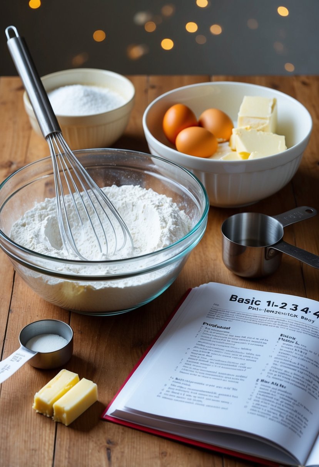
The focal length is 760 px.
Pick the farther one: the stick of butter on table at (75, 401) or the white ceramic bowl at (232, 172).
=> white ceramic bowl
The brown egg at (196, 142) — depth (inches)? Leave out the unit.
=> 39.5
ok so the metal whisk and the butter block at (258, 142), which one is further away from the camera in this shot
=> butter block
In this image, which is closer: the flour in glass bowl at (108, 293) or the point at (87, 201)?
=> flour in glass bowl at (108, 293)
